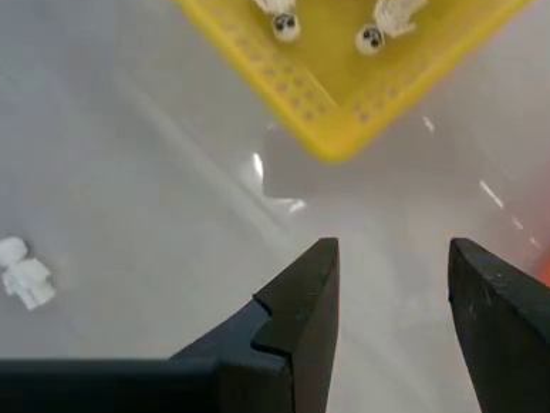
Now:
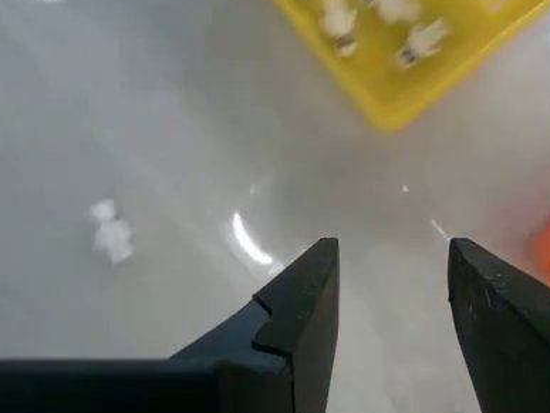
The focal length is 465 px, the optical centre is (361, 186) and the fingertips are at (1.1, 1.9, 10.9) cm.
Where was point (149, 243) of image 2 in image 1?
[73, 283]
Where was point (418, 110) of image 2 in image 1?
[383, 122]
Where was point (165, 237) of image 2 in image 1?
[89, 275]
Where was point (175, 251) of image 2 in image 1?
[103, 291]
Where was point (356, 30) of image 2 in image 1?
[298, 4]
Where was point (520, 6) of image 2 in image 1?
out of view
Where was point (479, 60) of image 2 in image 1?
[471, 45]
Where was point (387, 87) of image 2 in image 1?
[347, 81]
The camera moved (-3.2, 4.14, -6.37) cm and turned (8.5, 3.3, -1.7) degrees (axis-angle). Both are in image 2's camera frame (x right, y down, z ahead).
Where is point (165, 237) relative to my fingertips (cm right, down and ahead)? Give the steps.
In image 1: (89, 275)
Lens distortion: small
With the camera's turn undone = (89, 275) rotated by (-8.5, -3.3, 1.7) degrees = (36, 345)
Disparity in x = 36 - 165 = -129 px
Pixels from centre = 36 - 361 = -325 px
Depth = (focal length * move right - pixels from centre * move ahead) / disparity = (465 * (-3.2) - (-325) * (-6.37)) / (-129) = (-1488 - 2070.25) / (-129) = -3558.25 / (-129) = 27.6 cm
Right of the camera = (x - centre x) * depth / focal length = (165 - 361) * 27.6 / 465 = -11.6 cm
Down from the camera = (y - centre y) * depth / focal length = (237 - 186) * 27.6 / 465 = 3.0 cm
From the fingertips = (right, down, depth) - fingertips = (-11.6, 3.0, 27.6) - (1.1, 1.9, 10.9) = (-12.7, 1.1, 16.7) cm
Between the fingers? no
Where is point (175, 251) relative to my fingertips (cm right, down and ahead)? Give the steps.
In image 1: (103, 291)
Lens distortion: small
With the camera's turn undone = (103, 291) rotated by (-8.5, -3.3, 1.7) degrees = (49, 363)
Disparity in x = 49 - 175 = -126 px
Pixels from centre = 49 - 361 = -312 px
Depth = (focal length * move right - pixels from centre * move ahead) / disparity = (465 * (-3.2) - (-312) * (-6.37)) / (-126) = (-1488 - 1987.44) / (-126) = -3475.44 / (-126) = 27.6 cm
Right of the camera = (x - centre x) * depth / focal length = (175 - 361) * 27.6 / 465 = -11.0 cm
Down from the camera = (y - centre y) * depth / focal length = (251 - 186) * 27.6 / 465 = 3.9 cm
From the fingertips = (right, down, depth) - fingertips = (-11.0, 3.9, 27.6) - (1.1, 1.9, 10.9) = (-12.1, 2.0, 16.7) cm
Between the fingers? no
